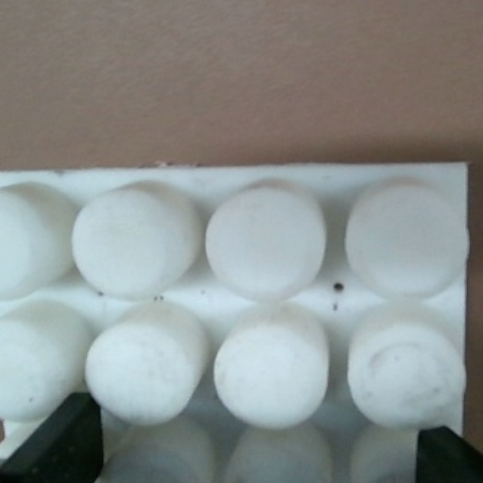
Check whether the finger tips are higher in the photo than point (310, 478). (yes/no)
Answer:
Yes
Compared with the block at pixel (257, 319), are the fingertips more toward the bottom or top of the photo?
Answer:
Bottom
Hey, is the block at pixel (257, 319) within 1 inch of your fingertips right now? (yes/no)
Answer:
No
